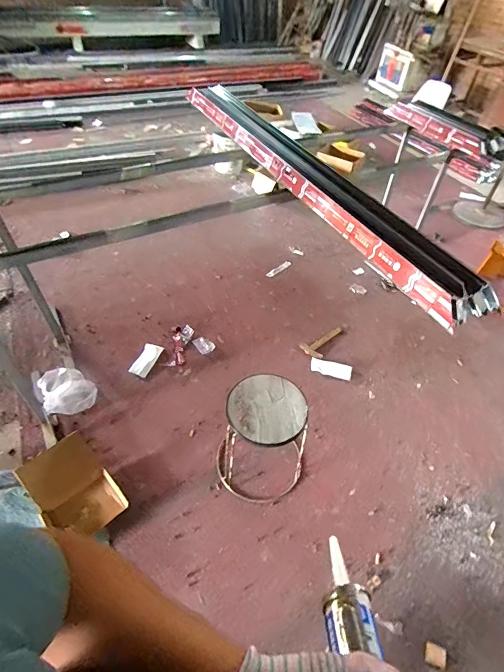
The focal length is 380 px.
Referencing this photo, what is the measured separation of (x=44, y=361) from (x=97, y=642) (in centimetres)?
194.0

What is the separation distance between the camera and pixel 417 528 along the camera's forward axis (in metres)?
1.542

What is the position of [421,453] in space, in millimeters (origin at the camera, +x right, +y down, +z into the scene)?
(788, 546, 1761)

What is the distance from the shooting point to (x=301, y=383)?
1.995 meters

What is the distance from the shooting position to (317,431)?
5.939 feet

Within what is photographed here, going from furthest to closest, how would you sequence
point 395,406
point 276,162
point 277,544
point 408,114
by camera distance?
point 408,114, point 395,406, point 276,162, point 277,544

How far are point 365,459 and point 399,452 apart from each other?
170 millimetres

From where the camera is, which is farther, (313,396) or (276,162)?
(313,396)

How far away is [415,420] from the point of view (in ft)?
6.147

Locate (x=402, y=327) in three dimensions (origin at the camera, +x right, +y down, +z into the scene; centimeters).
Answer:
(93.7, -5.1, 235.9)

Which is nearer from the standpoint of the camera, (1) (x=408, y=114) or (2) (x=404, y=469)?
(2) (x=404, y=469)

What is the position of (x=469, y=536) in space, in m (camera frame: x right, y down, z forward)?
(0.890, 0.819, 1.544)

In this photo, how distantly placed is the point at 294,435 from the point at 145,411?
0.921 metres

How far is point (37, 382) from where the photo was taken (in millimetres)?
1779

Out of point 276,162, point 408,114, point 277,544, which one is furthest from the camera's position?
point 408,114

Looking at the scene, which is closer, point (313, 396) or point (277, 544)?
point (277, 544)

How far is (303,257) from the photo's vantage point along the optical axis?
288.6 centimetres

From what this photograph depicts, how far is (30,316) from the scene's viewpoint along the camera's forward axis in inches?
89.92

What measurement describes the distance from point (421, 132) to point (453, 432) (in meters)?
1.688

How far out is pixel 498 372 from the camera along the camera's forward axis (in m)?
2.304

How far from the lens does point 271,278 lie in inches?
105.50

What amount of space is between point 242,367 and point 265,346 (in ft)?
0.707

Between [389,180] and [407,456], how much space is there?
6.076ft
